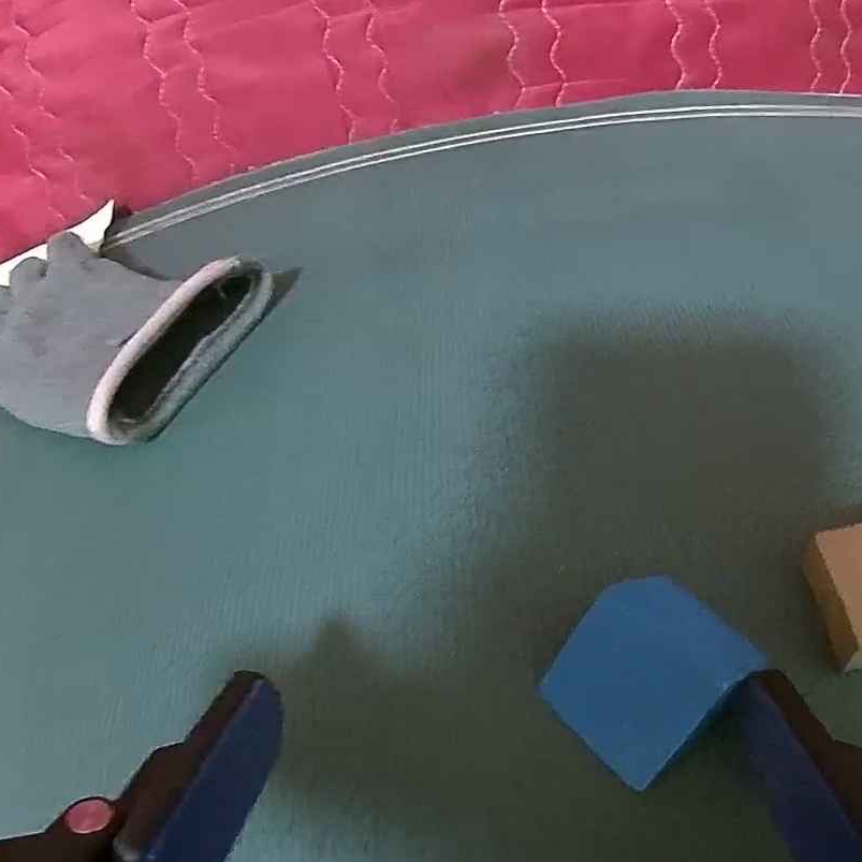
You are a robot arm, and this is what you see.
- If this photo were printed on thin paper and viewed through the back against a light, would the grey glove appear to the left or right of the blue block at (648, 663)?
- right
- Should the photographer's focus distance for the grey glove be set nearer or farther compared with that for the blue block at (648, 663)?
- farther
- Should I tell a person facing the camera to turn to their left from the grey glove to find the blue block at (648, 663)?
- yes
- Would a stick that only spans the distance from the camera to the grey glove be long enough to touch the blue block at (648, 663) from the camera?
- yes
